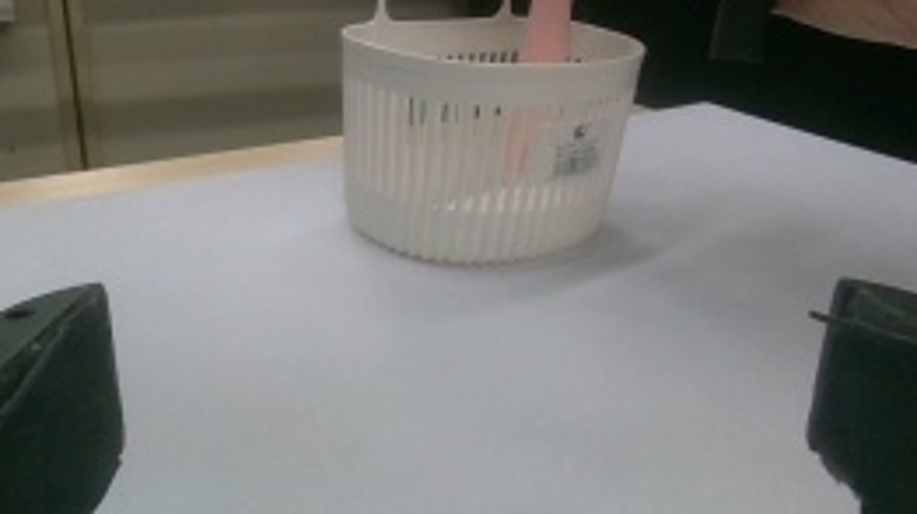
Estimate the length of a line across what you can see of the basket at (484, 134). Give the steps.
Actual size: about 13.9 cm
Edges: (343, 60), (620, 134)
Apparent size = sqrt((620 - 343)^2 + (134 - 60)^2) = 287 px
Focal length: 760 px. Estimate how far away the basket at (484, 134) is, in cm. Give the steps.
Depth = focal length * actual size / apparent size = 760 * 13.9 / 287 = 36.8 cm
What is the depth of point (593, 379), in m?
0.29
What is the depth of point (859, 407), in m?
0.08
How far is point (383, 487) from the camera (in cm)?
23.5
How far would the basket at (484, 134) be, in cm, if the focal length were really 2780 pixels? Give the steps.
Depth = focal length * actual size / apparent size = 2780 * 13.9 / 287 = 134.6 cm
